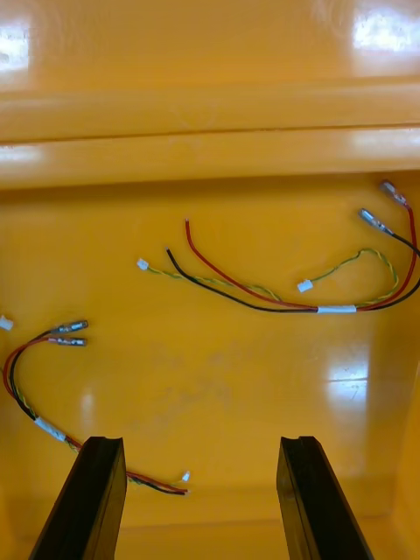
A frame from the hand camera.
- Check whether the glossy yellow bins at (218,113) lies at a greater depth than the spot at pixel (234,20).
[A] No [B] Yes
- [A]
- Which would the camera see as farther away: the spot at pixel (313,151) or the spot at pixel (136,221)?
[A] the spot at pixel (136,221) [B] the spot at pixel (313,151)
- [A]
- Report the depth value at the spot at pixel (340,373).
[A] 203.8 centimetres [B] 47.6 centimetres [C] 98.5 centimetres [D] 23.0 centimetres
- [D]
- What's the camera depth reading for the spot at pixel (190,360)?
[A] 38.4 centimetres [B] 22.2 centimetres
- [B]
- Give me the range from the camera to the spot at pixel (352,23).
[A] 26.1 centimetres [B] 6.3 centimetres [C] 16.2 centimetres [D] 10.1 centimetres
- [C]
